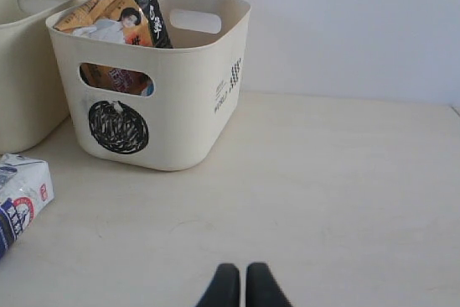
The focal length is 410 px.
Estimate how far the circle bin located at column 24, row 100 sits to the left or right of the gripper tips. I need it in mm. left by 235 mm
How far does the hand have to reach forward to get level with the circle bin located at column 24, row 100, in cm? 34.8 cm
